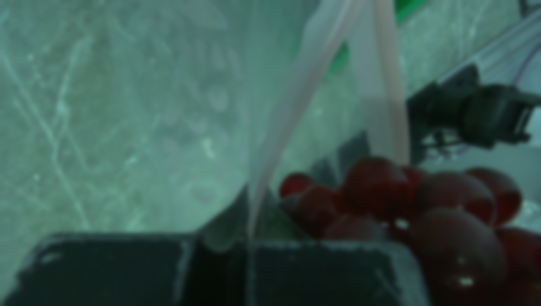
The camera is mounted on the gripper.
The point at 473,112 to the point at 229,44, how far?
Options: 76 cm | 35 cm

35 cm

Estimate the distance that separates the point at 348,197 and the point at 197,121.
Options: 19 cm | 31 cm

31 cm

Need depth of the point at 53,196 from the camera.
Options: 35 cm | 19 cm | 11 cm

35 cm

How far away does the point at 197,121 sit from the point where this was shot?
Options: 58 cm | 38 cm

38 cm

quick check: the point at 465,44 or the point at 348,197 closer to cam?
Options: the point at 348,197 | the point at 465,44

the point at 348,197

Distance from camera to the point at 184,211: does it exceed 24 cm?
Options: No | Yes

Yes

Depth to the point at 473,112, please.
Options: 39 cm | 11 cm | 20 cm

39 cm

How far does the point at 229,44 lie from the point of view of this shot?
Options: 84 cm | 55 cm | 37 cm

37 cm

